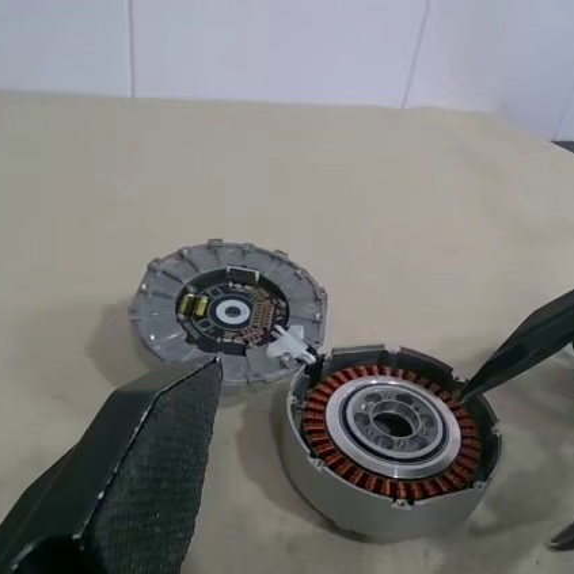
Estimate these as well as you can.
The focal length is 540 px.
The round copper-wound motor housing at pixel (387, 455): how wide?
8.3 centimetres
